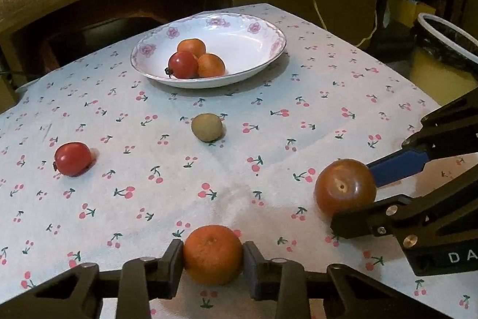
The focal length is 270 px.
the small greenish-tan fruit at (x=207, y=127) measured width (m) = 0.026
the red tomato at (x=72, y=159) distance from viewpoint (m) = 0.216
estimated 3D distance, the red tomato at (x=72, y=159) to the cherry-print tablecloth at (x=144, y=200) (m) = 0.079
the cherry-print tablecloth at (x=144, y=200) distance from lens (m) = 0.206
